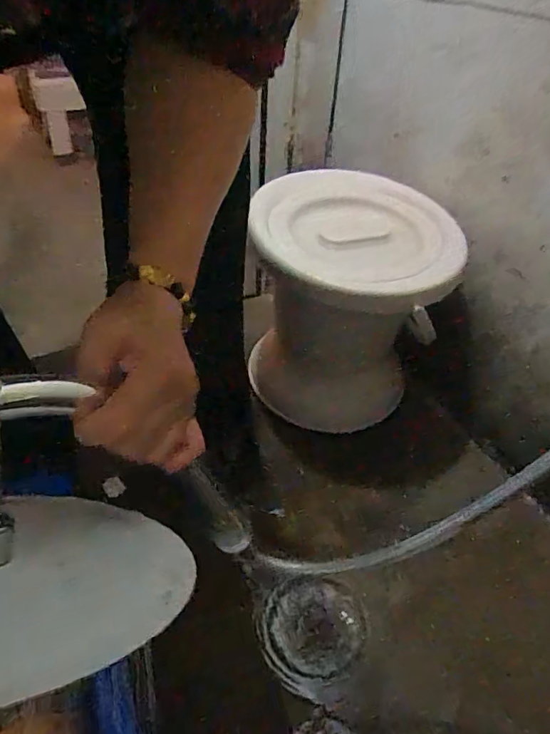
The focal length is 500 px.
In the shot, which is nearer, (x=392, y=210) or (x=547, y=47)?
(x=547, y=47)

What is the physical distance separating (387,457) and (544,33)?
0.575 metres

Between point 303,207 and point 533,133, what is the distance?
297 mm

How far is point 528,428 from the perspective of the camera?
2.231ft

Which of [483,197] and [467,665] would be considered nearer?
[467,665]

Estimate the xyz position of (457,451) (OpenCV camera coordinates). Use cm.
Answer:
(27.4, 12.7, 75.2)

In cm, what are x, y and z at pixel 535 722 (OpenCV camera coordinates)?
(25.3, 34.6, 48.8)

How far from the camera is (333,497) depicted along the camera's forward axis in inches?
30.54

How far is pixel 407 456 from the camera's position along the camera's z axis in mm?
784

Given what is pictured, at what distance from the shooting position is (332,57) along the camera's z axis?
882 mm

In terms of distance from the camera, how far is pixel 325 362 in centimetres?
82.2

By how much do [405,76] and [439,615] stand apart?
2.404 feet

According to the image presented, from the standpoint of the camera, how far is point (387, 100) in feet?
2.576

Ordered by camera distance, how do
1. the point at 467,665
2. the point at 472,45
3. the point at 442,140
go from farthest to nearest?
the point at 442,140, the point at 472,45, the point at 467,665

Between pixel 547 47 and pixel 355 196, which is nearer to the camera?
pixel 547 47

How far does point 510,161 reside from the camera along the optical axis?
618 mm

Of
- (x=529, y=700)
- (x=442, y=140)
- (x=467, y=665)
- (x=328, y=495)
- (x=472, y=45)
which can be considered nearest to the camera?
(x=529, y=700)

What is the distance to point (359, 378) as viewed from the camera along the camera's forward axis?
814 millimetres

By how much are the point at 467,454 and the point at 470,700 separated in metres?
0.319

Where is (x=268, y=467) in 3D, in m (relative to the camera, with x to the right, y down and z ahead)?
(-0.010, 0.159, 0.796)

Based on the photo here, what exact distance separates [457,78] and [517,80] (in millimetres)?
96

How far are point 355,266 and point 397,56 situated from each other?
34.7 centimetres

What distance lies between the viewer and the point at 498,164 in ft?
2.076
